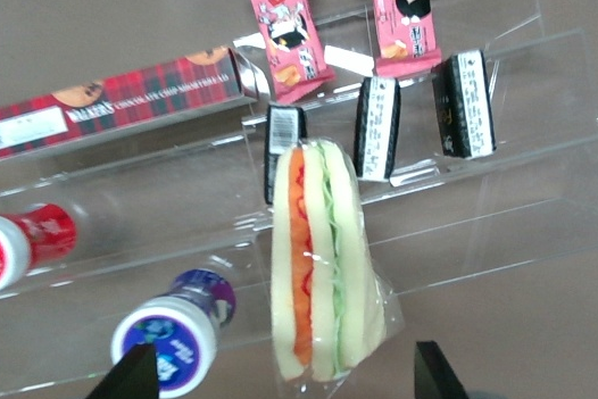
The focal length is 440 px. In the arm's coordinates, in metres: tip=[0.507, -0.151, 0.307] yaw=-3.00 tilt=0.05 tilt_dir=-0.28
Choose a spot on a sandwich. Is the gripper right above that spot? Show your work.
Sandwich: pixel (326, 300)
Spot straight below the gripper: (308, 275)
Gap right in the picture ≈ 0.010 m
Gap up in the picture ≈ -0.010 m
Picture right, in the arm's axes = (cos(yaw), sin(yaw)) = (cos(-3.00), sin(-3.00)) = (-0.990, -0.141)
Picture up, in the arm's axes = (-sin(yaw), cos(yaw)) = (0.141, -0.990)
Move = gap right · picture right + gap up · picture up = 0.010 · (-0.990, -0.141) + (-0.010) · (0.141, -0.990) = (-0.011, 0.008) m
Target = tip + move = (0.507, -0.151) + (-0.011, 0.008) = (0.496, -0.143) m
Distance to move = √((-0.011)² + 0.008²) = 0.014 m
Lined up (within 0.02 m)? 0.014 < 0.02, so yes
